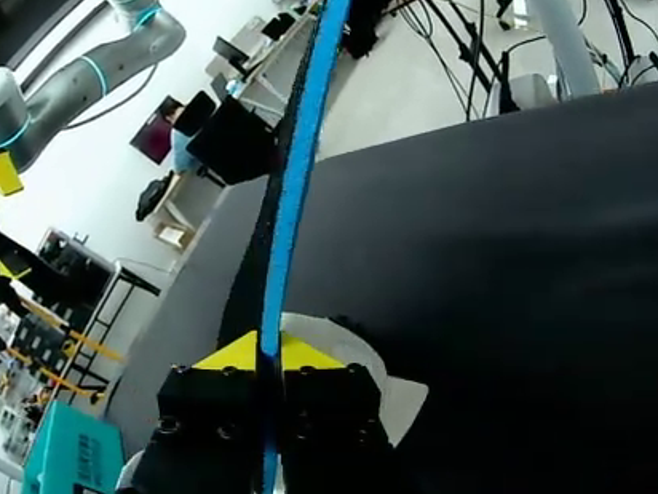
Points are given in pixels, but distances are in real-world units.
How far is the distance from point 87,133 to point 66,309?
61.95 inches

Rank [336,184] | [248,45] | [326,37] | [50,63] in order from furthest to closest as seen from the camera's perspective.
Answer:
[248,45], [50,63], [336,184], [326,37]

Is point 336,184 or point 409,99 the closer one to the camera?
point 336,184

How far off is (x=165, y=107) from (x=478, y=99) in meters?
2.295

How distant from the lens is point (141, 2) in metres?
0.408

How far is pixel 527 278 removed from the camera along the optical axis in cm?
21.7

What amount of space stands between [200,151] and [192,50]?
178.3cm

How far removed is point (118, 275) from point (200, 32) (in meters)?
2.597

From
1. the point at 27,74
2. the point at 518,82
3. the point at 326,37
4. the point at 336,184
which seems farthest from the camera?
the point at 27,74

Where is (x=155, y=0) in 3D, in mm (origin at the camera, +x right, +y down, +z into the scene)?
(-317, -471, 456)

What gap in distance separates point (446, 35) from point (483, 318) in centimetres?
252.8

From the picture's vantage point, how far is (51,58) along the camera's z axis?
1957 millimetres

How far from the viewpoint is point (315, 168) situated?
0.579 meters

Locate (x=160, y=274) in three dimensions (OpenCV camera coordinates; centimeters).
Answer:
(-154.6, 28.6, 285.5)

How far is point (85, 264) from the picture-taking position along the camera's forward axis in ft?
6.897

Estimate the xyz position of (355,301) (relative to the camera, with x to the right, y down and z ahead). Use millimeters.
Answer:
(27, 55, 337)

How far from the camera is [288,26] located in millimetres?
2955

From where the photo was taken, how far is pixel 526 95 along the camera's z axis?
0.849 m

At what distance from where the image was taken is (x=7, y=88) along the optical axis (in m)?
0.261

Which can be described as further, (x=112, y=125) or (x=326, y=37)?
(x=112, y=125)

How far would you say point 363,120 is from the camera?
7.680 feet

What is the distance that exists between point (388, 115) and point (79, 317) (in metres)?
2.772

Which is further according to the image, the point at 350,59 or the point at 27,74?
the point at 350,59
